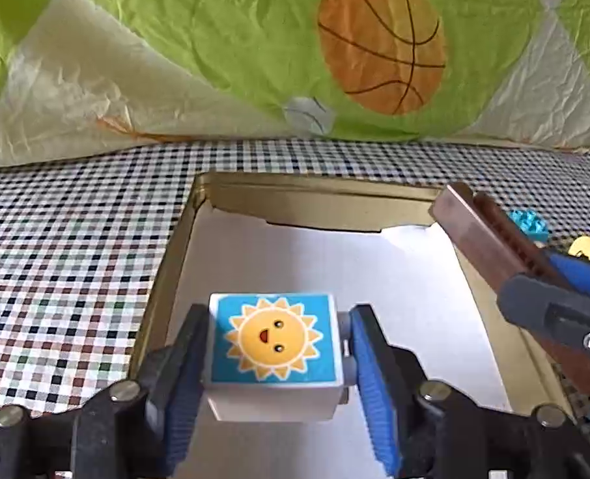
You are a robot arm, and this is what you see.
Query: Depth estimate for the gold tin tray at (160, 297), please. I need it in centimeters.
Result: 19.9 cm
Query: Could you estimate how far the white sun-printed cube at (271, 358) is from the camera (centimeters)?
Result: 10.4 cm
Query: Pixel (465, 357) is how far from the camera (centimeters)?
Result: 21.8 cm
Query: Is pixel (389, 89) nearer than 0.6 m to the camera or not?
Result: Yes
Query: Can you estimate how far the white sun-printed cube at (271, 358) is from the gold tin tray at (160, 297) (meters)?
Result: 0.115 m
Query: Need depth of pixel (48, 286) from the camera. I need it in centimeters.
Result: 23.8 cm
